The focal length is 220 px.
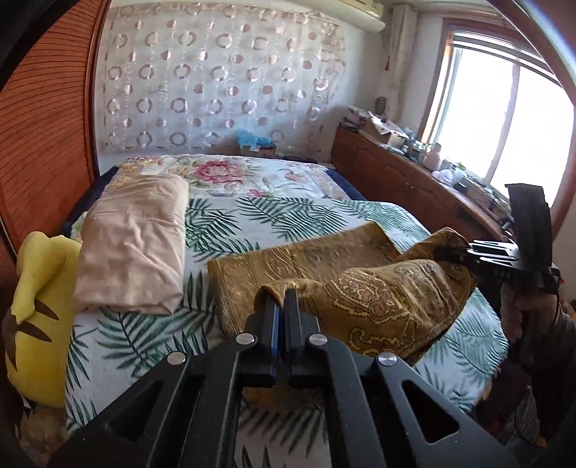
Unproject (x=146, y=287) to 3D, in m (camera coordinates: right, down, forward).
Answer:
(-0.137, 0.045, 0.193)

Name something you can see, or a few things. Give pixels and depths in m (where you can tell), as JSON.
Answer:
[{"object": "yellow plush toy", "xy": [36, 317]}, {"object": "bed", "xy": [324, 212], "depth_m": 0.415}, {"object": "golden patterned cloth", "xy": [378, 299]}, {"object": "folded beige cloth", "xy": [137, 248], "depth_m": 0.219}]

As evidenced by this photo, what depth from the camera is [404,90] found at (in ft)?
5.101

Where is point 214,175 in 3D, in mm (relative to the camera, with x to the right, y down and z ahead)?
(-343, -343, 1077)

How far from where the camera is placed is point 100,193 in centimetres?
70.3

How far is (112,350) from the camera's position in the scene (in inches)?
5.72

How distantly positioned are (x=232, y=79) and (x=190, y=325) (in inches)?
77.29

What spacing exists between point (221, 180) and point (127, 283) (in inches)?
36.82

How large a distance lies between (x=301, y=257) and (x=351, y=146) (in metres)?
1.987

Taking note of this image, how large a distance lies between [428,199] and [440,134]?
2.611ft

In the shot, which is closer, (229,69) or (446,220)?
(446,220)

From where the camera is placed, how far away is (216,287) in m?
0.219

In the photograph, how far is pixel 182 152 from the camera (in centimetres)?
174.4

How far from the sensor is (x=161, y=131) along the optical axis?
1554 mm

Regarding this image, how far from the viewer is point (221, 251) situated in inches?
11.26

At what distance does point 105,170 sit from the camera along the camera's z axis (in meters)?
1.527

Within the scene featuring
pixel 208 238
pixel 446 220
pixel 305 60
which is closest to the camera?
pixel 208 238
